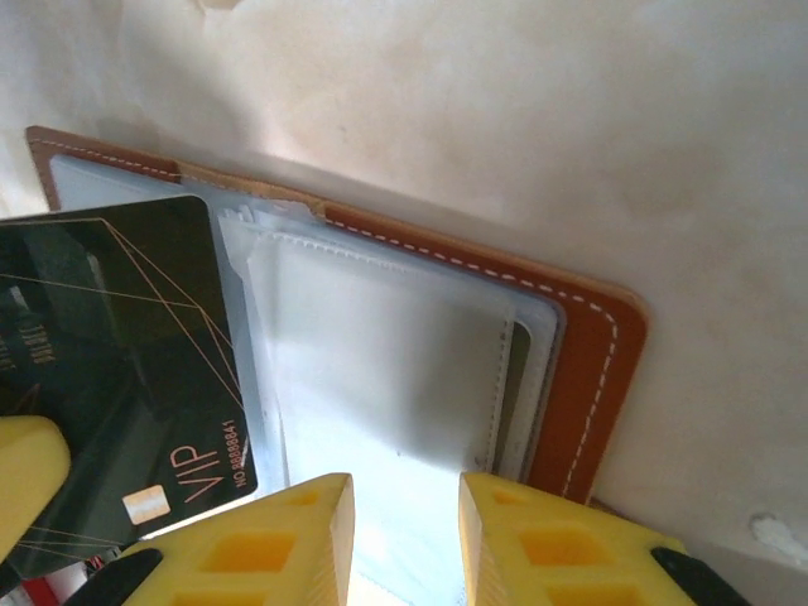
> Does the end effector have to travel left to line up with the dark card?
yes
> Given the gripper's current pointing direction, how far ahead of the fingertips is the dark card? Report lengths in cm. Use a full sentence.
The along-axis distance from the fingertips to the dark card works out to 1.6 centimeters.
